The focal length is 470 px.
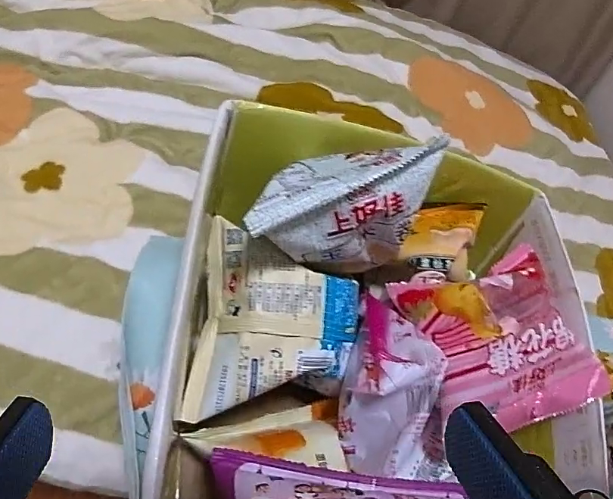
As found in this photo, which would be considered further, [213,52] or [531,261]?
[213,52]

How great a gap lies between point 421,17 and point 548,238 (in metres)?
1.131

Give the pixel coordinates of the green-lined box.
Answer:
(210, 164)

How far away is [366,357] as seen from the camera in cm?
25.9

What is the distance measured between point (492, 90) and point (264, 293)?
3.172ft

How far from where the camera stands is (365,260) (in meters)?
0.271

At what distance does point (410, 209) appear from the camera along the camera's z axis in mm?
256

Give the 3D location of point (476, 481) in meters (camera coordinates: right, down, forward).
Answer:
(0.041, 0.053, 0.094)

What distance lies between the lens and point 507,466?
83mm

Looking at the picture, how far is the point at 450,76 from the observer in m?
0.981

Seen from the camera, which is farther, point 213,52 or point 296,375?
point 213,52

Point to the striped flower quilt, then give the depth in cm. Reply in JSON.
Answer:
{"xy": [101, 58], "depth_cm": 73.8}

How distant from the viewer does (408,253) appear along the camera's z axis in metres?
0.321

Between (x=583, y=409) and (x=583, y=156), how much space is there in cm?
101.0

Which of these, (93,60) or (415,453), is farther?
(93,60)

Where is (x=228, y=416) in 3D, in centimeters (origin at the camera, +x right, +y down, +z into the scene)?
(-4.4, 9.6, 25.4)

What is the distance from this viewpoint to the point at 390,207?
24.8 cm

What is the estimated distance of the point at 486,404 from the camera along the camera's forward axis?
243mm

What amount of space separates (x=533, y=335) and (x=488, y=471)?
0.188 meters
